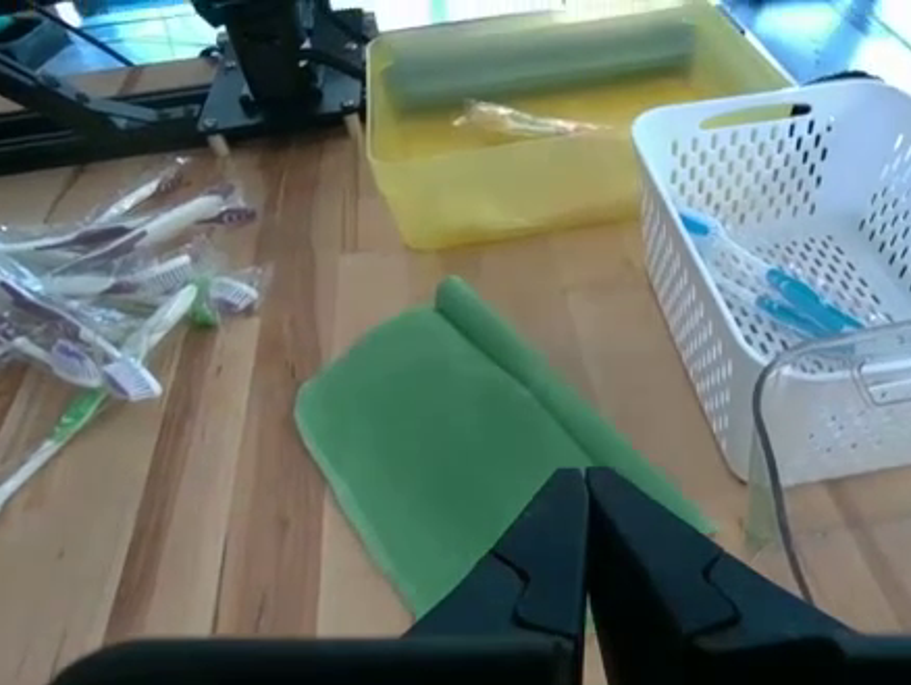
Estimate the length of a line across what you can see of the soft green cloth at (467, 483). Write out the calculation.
Actual span ~ 11.3 cm
Edges: (373, 554), (581, 400)
Span in pixels = sqrt((581 - 373)**2 + (554 - 400)**2) = 259 px
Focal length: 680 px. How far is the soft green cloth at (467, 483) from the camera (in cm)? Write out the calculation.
Depth = focal length * actual span / span in pixels = 680 * 11.3 / 259 = 29.7 cm
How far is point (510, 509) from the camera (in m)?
0.287
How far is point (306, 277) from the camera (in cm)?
41.3
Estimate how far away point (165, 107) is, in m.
0.548
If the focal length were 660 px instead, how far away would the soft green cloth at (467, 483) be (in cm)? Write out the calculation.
Depth = focal length * actual span / span in pixels = 660 * 11.3 / 259 = 28.8 cm
